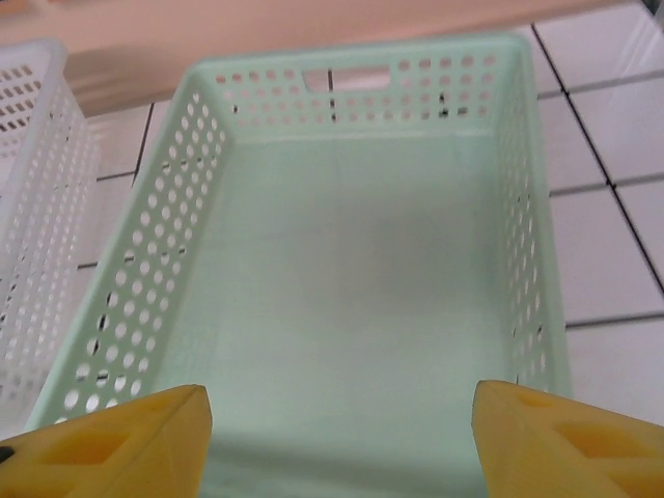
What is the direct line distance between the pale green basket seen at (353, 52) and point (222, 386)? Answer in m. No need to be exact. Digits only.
0.25
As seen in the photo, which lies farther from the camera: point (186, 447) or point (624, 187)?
point (624, 187)
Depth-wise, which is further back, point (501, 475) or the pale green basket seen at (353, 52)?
pale green basket seen at (353, 52)
